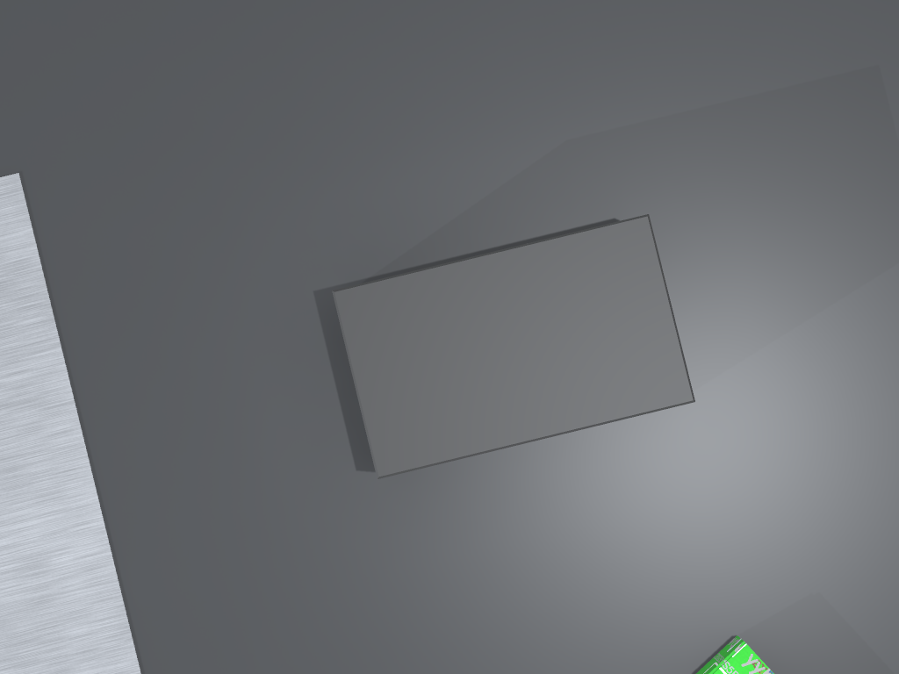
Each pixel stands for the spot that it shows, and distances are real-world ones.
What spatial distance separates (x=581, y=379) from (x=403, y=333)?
67 mm

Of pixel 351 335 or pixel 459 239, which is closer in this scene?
pixel 351 335

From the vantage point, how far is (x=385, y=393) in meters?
0.559

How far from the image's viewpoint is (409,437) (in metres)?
0.558

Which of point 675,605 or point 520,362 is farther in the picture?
point 675,605

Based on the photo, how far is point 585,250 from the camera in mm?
561

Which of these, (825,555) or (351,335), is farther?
(825,555)

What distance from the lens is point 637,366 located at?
0.559m

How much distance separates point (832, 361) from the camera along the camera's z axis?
0.604 metres

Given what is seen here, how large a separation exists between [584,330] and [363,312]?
81mm

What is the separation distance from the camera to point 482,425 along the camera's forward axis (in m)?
0.559

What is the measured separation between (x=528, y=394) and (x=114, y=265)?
0.569 ft

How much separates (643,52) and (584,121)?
0.036 m

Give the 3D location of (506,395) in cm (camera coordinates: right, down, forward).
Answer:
(2.1, 2.1, 55.9)

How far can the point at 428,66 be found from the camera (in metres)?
0.608

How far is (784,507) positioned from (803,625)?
0.152ft

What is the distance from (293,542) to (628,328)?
156 mm

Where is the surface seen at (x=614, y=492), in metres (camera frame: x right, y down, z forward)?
(0.065, 0.061, 0.602)

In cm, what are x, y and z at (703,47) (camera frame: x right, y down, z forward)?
(10.0, -11.4, 60.8)

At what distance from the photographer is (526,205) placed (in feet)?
1.988

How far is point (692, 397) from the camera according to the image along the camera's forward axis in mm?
559
